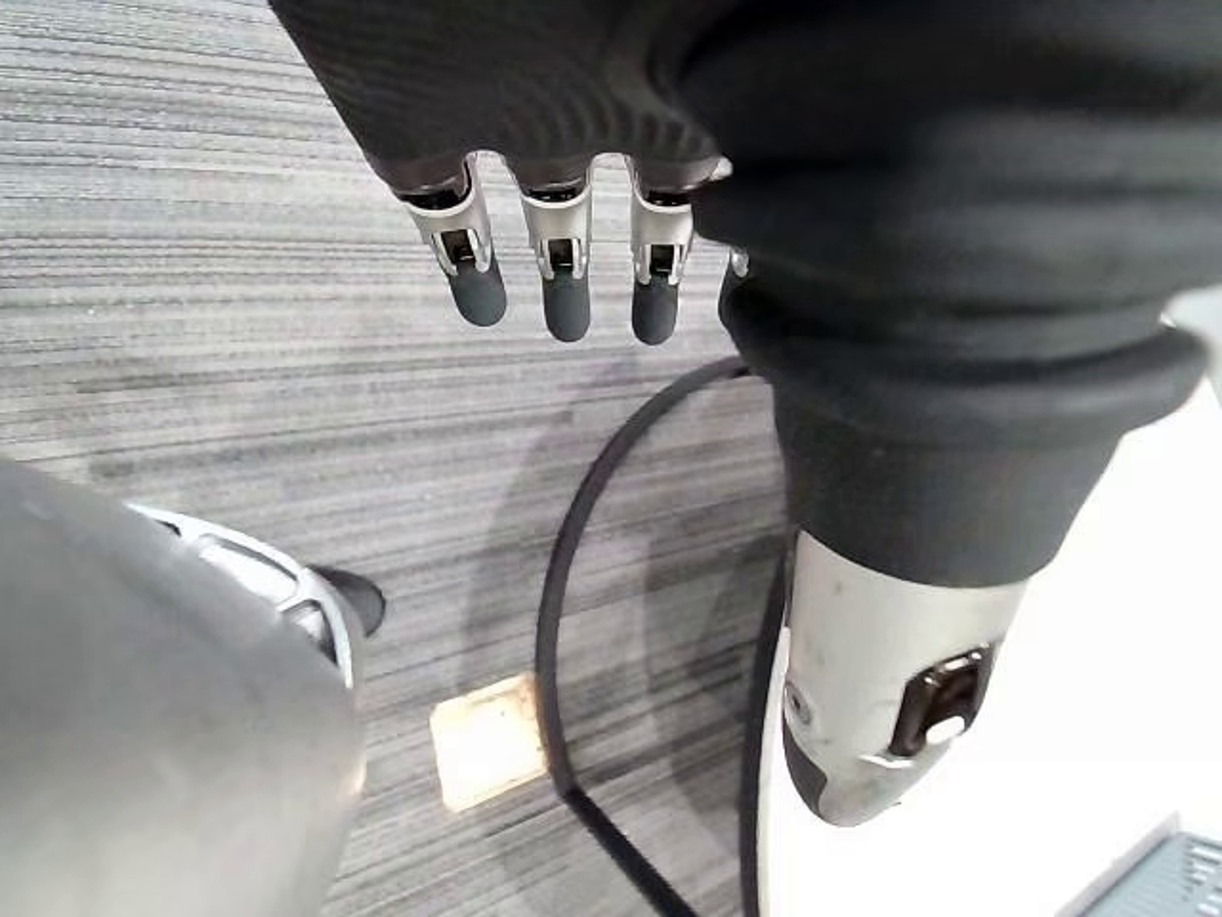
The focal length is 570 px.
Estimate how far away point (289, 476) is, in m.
0.497
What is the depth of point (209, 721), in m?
0.153
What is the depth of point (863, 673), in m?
0.077
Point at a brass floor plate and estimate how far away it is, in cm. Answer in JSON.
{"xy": [478, 763], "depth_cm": 56.0}
